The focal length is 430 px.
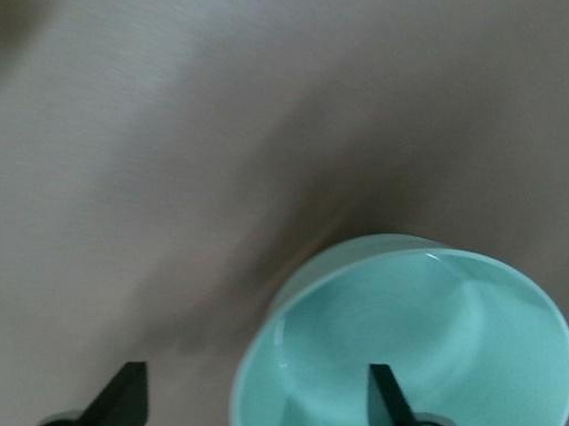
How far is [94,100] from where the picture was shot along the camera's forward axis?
0.155 meters

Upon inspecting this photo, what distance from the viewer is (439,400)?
201 mm

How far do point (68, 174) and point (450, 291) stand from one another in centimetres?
16.4

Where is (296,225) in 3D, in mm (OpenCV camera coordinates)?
(5, 5, 175)

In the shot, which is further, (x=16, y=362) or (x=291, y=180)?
(x=16, y=362)

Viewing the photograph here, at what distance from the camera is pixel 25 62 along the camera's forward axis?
15.0 cm

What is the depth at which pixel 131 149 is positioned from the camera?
0.532 ft

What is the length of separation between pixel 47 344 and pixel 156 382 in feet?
0.164

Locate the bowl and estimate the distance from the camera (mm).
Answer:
[406, 360], 198 mm

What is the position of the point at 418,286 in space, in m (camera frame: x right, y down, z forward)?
(0.058, 0.032, 0.186)

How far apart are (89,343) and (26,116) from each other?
9.8 centimetres

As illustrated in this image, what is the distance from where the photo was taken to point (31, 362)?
0.190m

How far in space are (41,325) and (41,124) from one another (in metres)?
0.086

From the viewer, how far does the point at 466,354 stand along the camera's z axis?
196 mm

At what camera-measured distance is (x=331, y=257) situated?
165mm

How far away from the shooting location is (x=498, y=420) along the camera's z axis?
7.14 inches

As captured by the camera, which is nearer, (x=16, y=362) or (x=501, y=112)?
(x=501, y=112)
